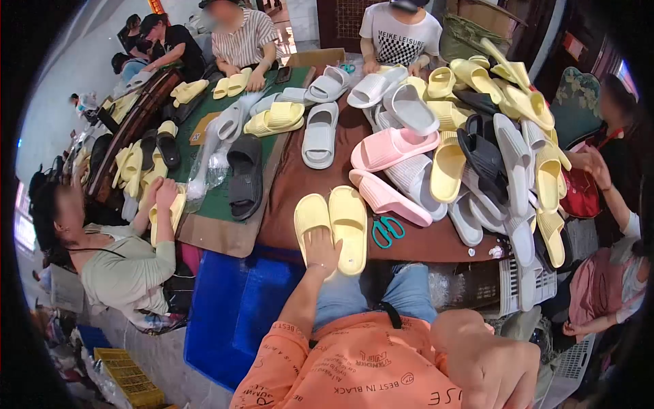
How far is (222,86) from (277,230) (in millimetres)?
950

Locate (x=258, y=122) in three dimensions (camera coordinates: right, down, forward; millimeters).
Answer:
(-294, -324, 711)

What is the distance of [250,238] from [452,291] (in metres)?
0.969

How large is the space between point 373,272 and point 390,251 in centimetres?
50.3

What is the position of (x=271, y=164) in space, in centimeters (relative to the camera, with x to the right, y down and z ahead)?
(-22.2, -15.0, 69.1)

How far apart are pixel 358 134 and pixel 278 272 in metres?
0.748

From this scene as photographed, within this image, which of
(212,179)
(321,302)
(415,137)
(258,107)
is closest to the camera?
(321,302)

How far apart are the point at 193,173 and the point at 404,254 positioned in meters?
0.803

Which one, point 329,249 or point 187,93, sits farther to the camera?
point 187,93

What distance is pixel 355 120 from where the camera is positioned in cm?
74.6

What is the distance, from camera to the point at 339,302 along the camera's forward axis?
49.5cm

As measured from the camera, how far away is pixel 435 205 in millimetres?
577

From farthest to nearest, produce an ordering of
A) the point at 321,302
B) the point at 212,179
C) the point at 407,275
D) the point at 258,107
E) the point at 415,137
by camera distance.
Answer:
the point at 258,107, the point at 212,179, the point at 407,275, the point at 415,137, the point at 321,302

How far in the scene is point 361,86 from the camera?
64.5 centimetres

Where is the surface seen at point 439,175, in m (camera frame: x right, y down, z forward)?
(0.278, -0.086, 0.513)

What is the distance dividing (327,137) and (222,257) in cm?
63.2

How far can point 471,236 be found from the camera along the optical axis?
53.9cm

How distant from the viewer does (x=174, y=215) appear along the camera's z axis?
63.5 centimetres

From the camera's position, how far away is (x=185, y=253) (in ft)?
2.261

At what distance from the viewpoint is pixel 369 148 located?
546 mm

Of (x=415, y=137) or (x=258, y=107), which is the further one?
(x=258, y=107)

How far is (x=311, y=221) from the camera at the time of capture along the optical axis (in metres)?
0.575

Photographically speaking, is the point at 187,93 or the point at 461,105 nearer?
the point at 461,105
